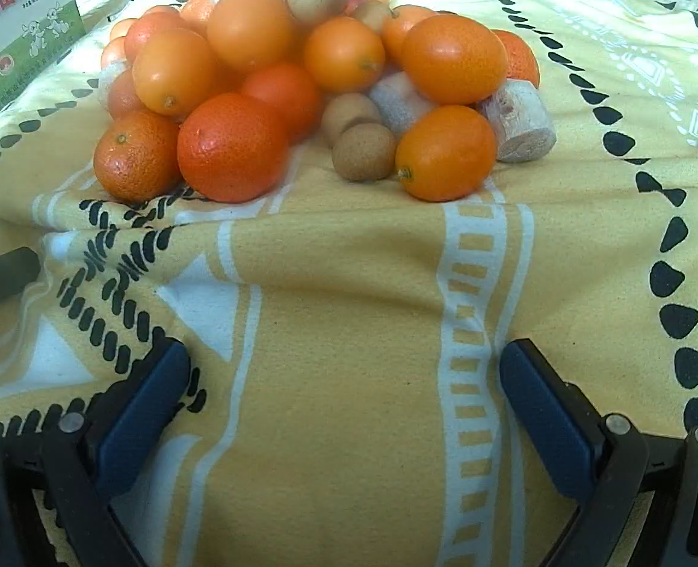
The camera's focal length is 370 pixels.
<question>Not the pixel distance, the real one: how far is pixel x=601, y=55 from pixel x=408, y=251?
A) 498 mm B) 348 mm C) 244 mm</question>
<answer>C) 244 mm</answer>
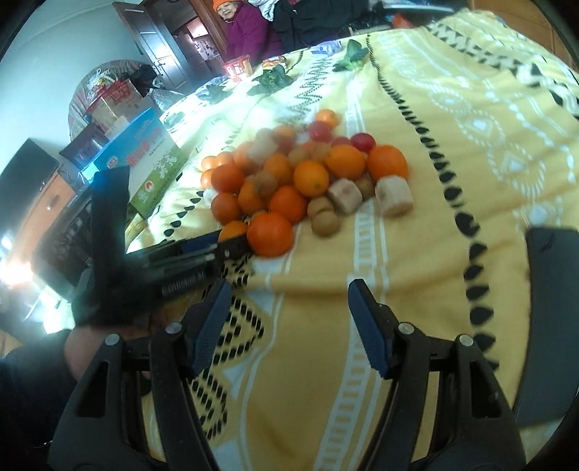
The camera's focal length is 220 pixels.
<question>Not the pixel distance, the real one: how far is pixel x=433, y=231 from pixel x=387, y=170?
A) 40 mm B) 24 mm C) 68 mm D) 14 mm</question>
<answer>C) 68 mm</answer>
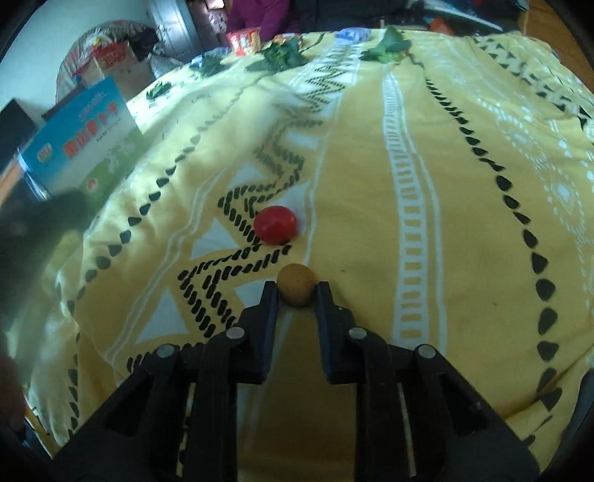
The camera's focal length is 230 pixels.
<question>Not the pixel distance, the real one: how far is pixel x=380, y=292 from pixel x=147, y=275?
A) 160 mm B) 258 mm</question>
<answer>A) 160 mm</answer>
